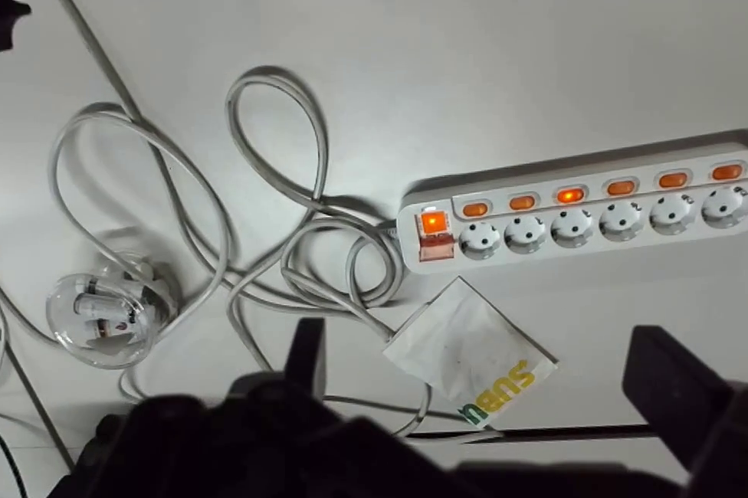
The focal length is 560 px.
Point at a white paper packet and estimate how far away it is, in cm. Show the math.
Pixel: (466, 345)
Edge pixels: (417, 312), (517, 398)
Apparent size = √((517 − 417)² + (398 − 312)²) = 132 px
Real size ≈ 15.5 cm
Depth = focal length × real size ÷ apparent size = 560 × 15.5 ÷ 132 = 65.8 cm
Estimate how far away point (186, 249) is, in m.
0.622
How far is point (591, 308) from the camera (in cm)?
59.1
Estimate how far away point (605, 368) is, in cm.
62.3
